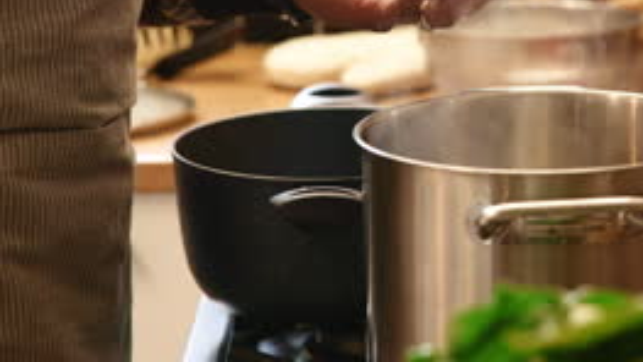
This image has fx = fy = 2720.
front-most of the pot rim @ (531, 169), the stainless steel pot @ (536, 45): The pot rim.
